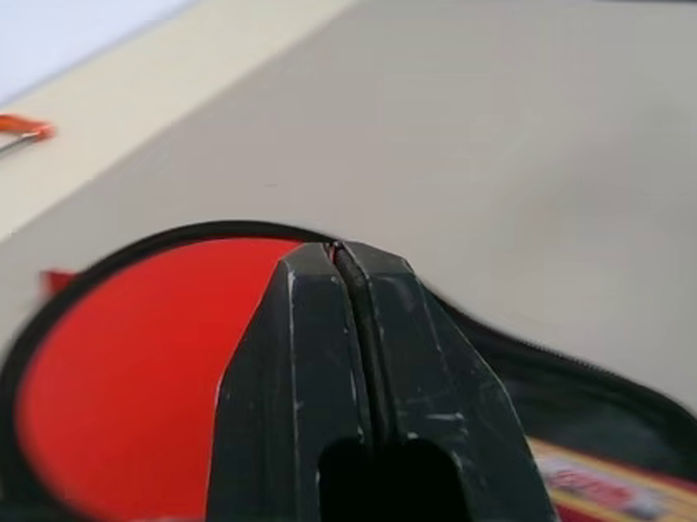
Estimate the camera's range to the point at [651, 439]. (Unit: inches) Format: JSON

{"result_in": 9}

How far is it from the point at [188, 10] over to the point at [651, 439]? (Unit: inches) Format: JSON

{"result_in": 26}

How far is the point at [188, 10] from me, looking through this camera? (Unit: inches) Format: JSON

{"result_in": 28}

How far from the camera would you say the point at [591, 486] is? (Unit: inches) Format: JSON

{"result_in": 8}

